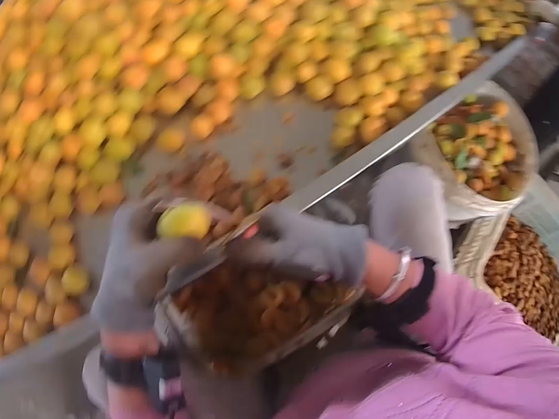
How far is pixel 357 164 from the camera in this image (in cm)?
44.8

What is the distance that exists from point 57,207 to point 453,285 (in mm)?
566

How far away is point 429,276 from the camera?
31.7 cm

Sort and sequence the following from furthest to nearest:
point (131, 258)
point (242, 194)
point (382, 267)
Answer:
point (242, 194)
point (382, 267)
point (131, 258)

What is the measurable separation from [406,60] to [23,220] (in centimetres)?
73.6

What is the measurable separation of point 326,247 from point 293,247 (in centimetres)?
3.2

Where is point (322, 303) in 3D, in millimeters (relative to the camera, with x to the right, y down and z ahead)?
(83, 179, 592)

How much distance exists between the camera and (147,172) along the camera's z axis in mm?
489

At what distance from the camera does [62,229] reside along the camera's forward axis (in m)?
0.43

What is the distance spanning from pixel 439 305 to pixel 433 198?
16.6 cm

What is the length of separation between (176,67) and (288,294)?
0.44m

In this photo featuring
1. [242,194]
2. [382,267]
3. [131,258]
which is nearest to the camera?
[131,258]

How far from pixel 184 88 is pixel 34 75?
10.63 inches

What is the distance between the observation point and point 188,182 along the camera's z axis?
455mm

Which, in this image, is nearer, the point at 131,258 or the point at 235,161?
the point at 131,258

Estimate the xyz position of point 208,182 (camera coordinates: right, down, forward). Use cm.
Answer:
(-10.3, -3.9, 45.5)

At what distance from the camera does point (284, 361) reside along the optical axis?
0.50 metres

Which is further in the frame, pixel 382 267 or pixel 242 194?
pixel 242 194

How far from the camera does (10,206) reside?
1.378 feet

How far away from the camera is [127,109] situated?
45.7 centimetres

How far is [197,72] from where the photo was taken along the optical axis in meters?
0.48

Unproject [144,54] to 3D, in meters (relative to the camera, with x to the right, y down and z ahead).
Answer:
(-0.219, -0.250, 0.447)

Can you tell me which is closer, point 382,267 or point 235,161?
point 382,267
